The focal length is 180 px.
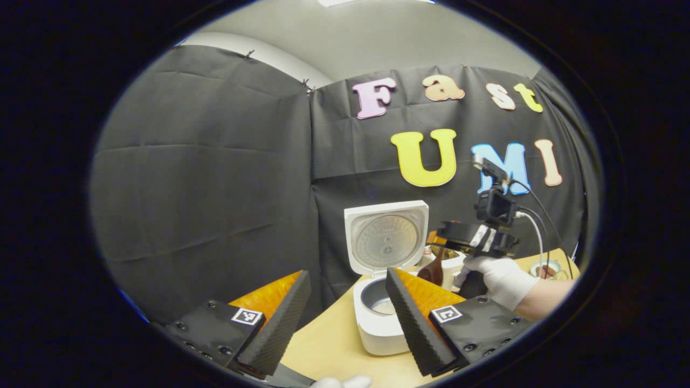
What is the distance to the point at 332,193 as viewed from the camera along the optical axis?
106.2cm

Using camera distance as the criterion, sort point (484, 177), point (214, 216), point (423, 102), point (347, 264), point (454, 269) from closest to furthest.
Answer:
point (454, 269) → point (214, 216) → point (484, 177) → point (423, 102) → point (347, 264)

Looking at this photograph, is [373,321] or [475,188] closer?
[373,321]

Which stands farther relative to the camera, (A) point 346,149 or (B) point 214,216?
(A) point 346,149

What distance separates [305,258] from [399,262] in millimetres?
641

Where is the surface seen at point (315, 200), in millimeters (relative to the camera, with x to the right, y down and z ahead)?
(-199, 34, 1115)

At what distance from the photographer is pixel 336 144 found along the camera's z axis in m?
1.050

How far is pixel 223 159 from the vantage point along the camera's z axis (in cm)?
61.7

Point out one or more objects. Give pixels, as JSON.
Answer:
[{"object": "white rice cooker", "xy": [377, 334]}, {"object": "dark wooden spoon", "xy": [432, 272]}]

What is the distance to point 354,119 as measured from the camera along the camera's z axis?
1000 millimetres

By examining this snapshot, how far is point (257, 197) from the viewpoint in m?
0.764

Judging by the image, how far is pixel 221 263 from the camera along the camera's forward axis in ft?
1.786

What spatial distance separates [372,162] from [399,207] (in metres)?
0.544

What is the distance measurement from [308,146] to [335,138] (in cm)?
20.1

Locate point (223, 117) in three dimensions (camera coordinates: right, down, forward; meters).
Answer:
(-0.588, -0.435, 0.594)

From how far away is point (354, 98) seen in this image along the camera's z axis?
39.46 inches

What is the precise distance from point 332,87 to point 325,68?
175.4cm

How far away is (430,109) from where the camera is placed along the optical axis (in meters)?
0.783
